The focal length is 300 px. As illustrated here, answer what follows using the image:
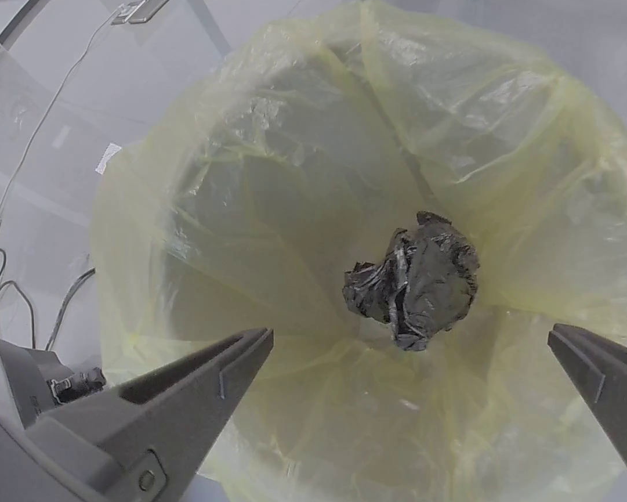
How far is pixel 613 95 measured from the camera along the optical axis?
0.880 ft

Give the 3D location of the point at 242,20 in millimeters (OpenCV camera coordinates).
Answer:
(-193, -494, 567)

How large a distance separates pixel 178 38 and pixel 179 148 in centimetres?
71.1

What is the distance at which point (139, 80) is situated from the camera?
0.624 metres

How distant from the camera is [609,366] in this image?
0.055m

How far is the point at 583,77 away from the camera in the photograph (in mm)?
291

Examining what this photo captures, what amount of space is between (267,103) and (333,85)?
3.7 centimetres

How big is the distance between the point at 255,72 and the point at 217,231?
86 millimetres

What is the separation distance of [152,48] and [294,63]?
773 mm

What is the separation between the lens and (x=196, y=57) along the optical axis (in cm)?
57.4

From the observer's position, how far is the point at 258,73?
14.9 centimetres

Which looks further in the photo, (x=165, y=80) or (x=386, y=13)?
(x=165, y=80)

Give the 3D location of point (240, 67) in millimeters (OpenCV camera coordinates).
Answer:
(-47, -100, 154)

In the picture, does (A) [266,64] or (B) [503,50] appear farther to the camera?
(A) [266,64]

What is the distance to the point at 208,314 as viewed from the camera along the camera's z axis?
149mm

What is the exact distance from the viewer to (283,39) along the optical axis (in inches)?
5.76

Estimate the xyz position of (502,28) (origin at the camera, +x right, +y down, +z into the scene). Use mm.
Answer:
(312, -384, 359)

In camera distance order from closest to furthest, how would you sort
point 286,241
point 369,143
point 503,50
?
point 503,50 → point 369,143 → point 286,241

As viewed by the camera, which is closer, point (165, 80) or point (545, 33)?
point (545, 33)

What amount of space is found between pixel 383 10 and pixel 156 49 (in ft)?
2.547

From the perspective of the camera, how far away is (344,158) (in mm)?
177

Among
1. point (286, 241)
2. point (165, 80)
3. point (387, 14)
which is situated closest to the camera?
point (387, 14)

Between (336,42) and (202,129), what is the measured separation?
3.30 inches
